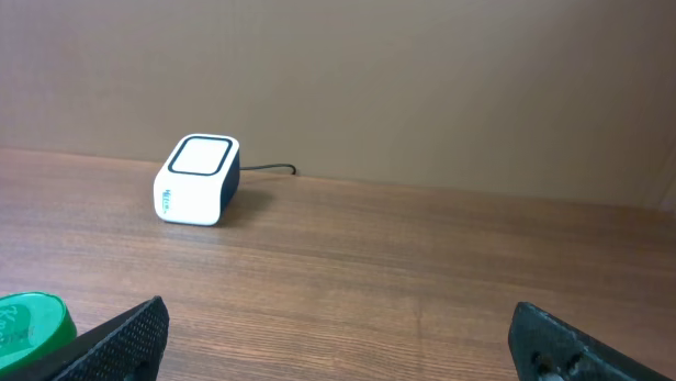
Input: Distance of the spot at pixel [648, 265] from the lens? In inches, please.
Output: 18 in.
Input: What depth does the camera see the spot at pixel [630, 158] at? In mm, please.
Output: 583 mm.
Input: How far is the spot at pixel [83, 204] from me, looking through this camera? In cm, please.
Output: 50 cm.
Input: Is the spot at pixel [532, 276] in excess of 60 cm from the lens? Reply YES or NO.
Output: NO.
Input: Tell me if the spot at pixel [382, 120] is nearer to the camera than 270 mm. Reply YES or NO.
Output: NO.
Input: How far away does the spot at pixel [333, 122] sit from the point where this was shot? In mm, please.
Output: 601 mm.
